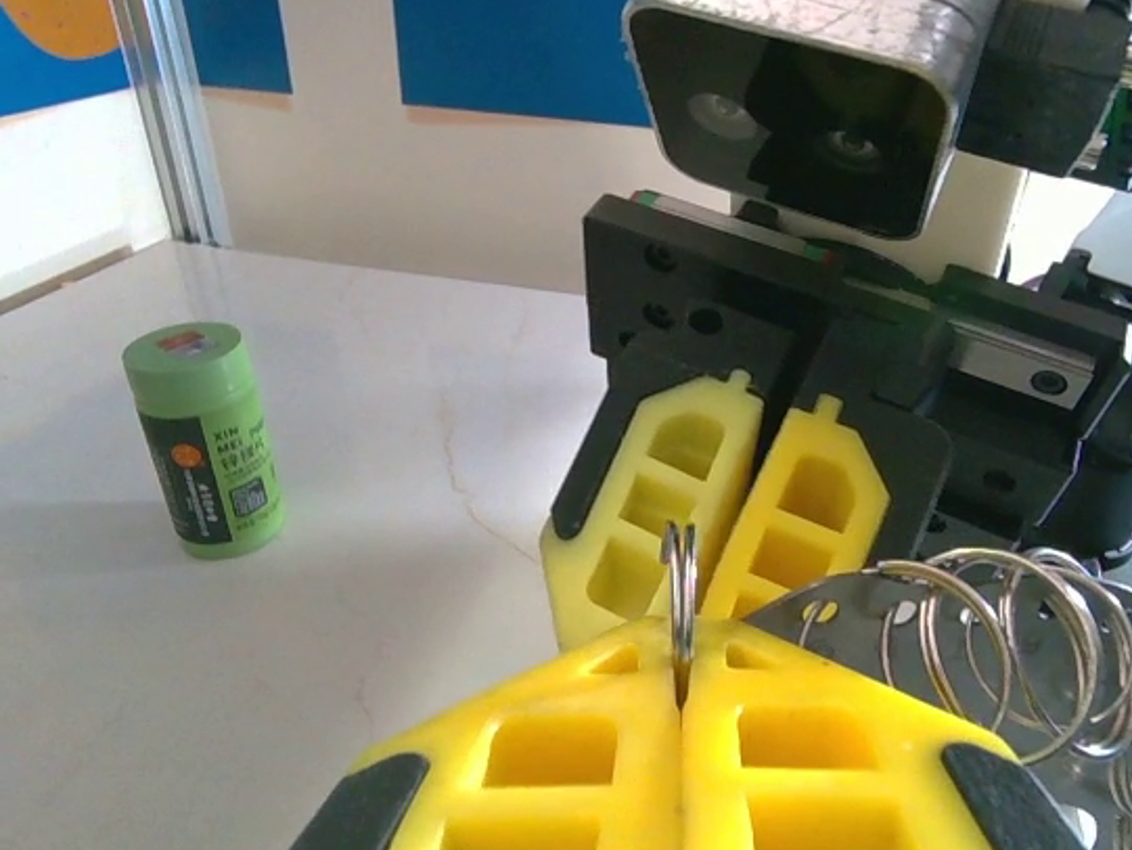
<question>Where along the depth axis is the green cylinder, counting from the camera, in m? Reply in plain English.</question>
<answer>It's about 0.355 metres away.</answer>
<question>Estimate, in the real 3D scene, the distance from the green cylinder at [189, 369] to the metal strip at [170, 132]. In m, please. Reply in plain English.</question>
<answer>Just about 0.542 metres.</answer>
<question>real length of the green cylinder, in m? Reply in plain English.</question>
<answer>0.114 metres or so.</answer>
